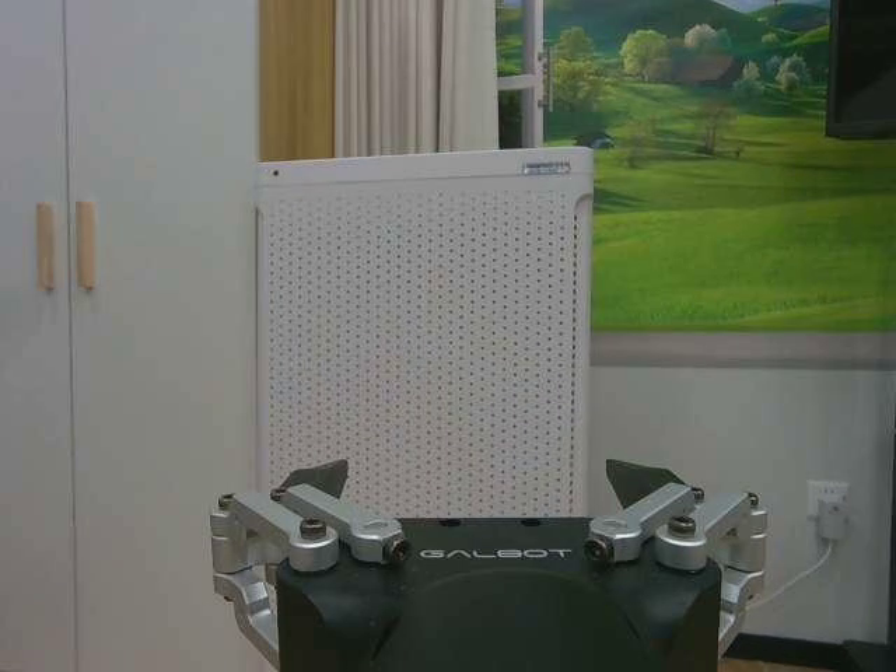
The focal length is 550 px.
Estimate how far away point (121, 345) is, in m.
1.03
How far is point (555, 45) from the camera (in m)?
1.33
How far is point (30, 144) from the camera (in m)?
1.04
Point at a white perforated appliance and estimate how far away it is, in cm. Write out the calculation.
Location: (424, 280)
Edges: (259, 332), (588, 332)
Span in pixels = 588 - 259 = 329 px
Physical span ≈ 53.6 cm
Distance from the camera = focal length × physical span / span in pixels = 550 × 53.6 / 329 = 89.6 cm
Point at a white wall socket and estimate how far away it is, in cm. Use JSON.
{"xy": [822, 490], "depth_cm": 124.9}
